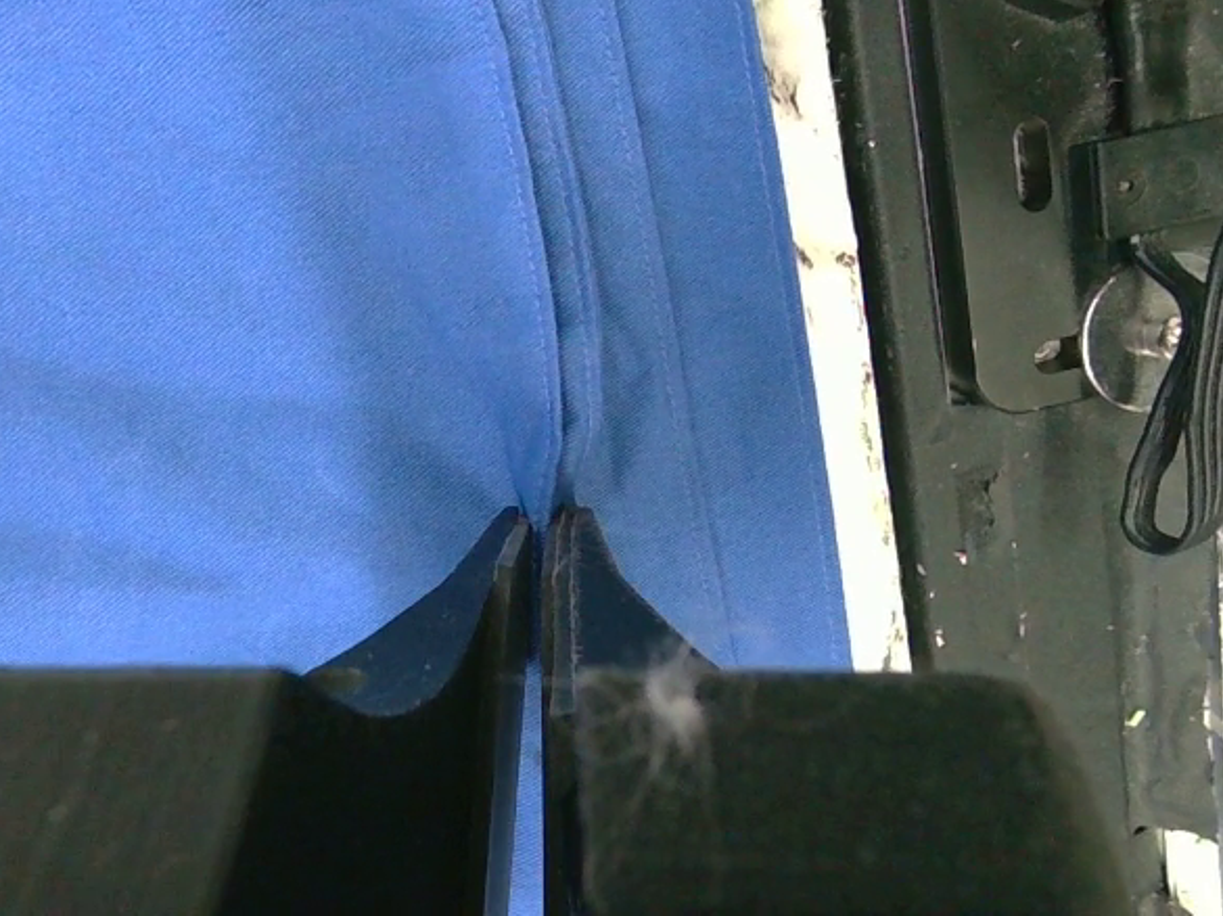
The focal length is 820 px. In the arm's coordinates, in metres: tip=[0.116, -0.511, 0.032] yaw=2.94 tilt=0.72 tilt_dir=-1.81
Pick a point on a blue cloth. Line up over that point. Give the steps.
Blue cloth: at (335, 235)
Going straight down, the gripper lands at: (543, 524)
Error right in the image: about -0.034 m
Error up in the image: about 0.052 m
Image right, in the arm's axes = (cos(yaw), sin(yaw)) = (cos(2.94), sin(2.94)) = (-0.980, 0.200)
Image up, in the arm's axes = (-sin(yaw), cos(yaw)) = (-0.200, -0.980)
Move = error right * image right + error up * image up = -0.034 * (-0.980, 0.200) + 0.052 * (-0.200, -0.980) = (0.023, -0.058) m
Target = tip + move = (0.116, -0.511) + (0.023, -0.058) = (0.139, -0.569) m
Length of the move = sqrt(0.023^2 + (-0.058)^2) = 0.062 m
Lined up already (within 0.02 m)? 0.062 >= 0.02, so no
